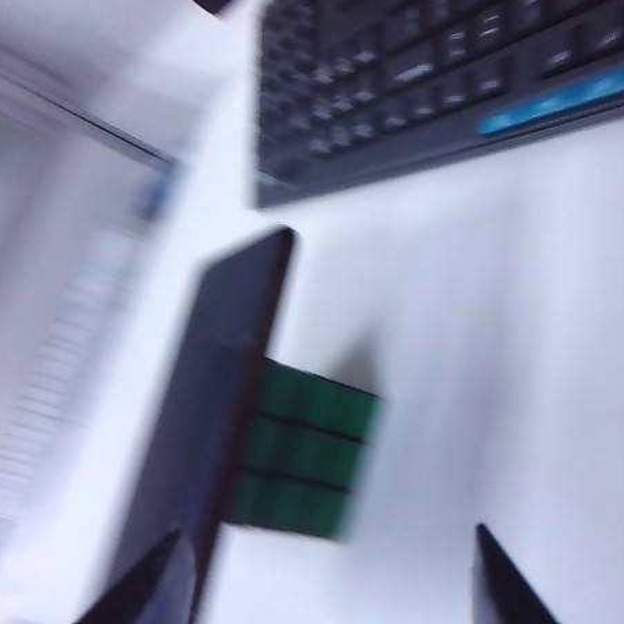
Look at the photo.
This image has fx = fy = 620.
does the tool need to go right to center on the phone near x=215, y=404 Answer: No.
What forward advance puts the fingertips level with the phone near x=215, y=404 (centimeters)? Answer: Roughly 10.0 cm ahead of the tips.
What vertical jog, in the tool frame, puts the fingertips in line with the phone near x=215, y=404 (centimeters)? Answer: Move the gripper 6.4 cm down.
